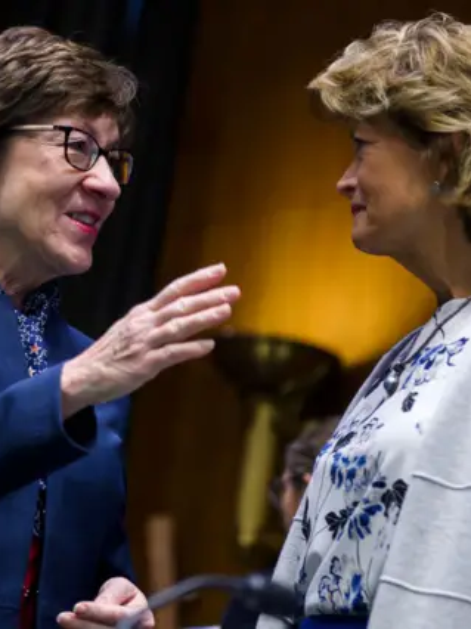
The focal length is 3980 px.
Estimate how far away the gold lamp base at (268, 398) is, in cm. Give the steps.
Edges: (329, 351), (239, 546)
Physical size ≈ 34.1 cm
Apparent size = sqrt((329 - 239)^2 + (546 - 351)^2) = 215 px
Distance = focal length * physical size / apparent size = 3980 * 34.1 / 215 = 631.2 cm
